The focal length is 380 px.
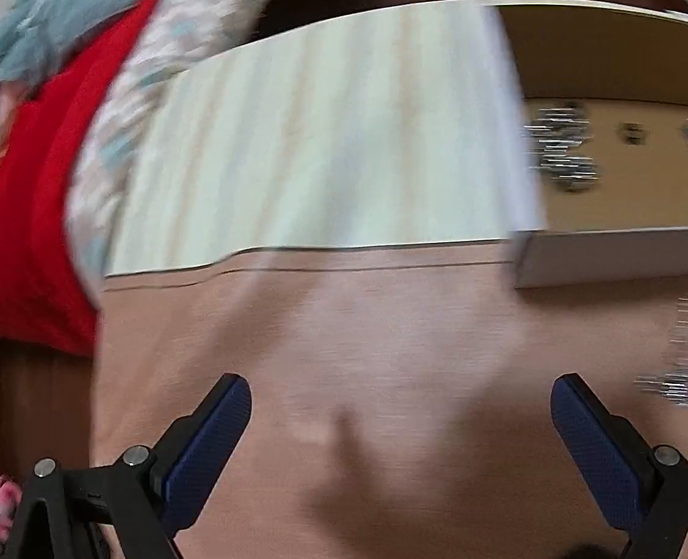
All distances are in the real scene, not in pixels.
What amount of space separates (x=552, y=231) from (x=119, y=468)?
0.131 metres

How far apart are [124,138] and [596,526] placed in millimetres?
430

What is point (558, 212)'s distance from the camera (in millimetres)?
165

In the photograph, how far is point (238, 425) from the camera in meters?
0.105

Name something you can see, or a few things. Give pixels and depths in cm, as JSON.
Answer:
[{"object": "striped pale sheet", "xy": [323, 129], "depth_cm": 22.6}]

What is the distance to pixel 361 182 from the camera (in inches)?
8.07

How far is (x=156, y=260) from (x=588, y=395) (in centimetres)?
26.1

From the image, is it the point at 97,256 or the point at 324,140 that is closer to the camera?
the point at 324,140

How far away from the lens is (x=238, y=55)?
0.292 metres

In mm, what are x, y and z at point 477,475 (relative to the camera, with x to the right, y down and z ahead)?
(58, 91, 147)

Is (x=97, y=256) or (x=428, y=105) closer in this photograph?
(x=428, y=105)

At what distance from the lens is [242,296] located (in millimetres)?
205

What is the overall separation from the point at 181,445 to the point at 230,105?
26.5cm

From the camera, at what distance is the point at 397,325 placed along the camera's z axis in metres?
0.178

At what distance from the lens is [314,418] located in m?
0.179

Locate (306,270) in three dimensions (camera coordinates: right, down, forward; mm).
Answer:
(-20, -5, 199)

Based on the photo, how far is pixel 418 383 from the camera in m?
0.168

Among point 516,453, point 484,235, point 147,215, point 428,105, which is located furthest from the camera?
point 147,215
